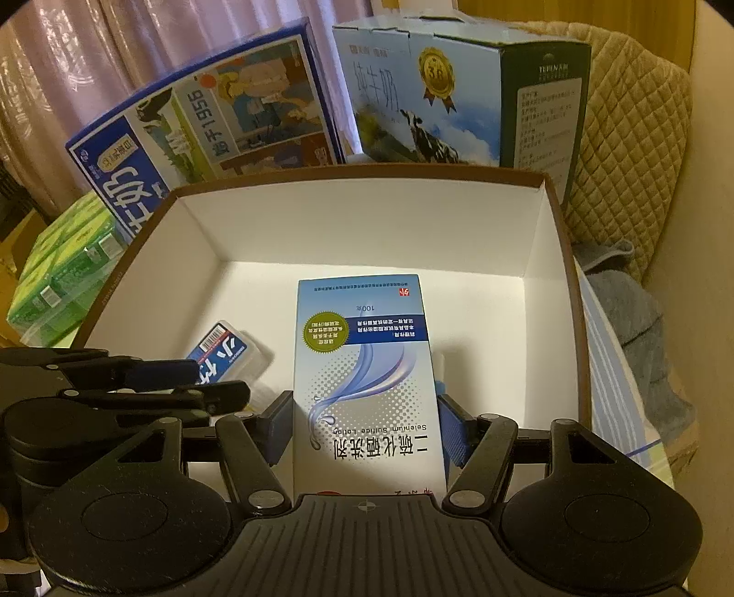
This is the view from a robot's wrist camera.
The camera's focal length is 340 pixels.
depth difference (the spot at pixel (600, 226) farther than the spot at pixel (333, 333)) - 355 millimeters
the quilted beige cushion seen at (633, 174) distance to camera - 417 millimeters
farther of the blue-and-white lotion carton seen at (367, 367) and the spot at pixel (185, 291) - the spot at pixel (185, 291)
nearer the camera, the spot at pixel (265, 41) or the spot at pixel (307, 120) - the spot at pixel (265, 41)
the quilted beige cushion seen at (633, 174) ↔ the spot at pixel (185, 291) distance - 692 millimeters
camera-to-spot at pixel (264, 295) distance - 343 millimeters
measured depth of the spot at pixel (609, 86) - 312 millimeters
